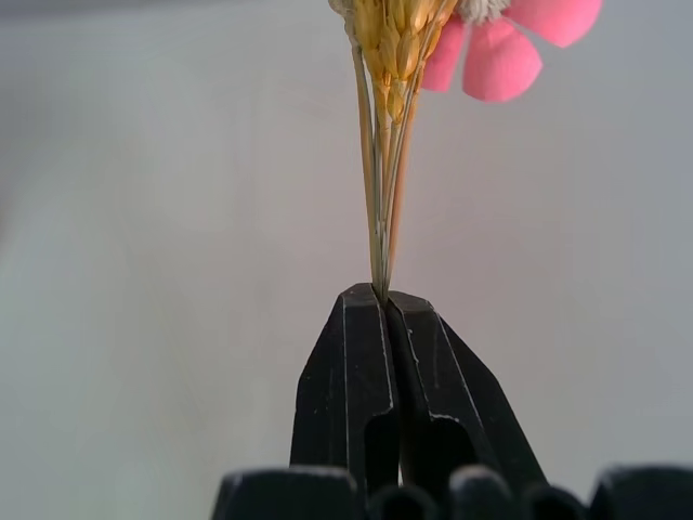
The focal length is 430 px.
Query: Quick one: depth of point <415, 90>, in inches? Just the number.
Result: 3.6
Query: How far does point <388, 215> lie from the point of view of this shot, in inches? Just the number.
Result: 3.5
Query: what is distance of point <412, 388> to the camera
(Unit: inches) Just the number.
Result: 2.6
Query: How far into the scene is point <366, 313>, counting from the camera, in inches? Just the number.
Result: 3.0
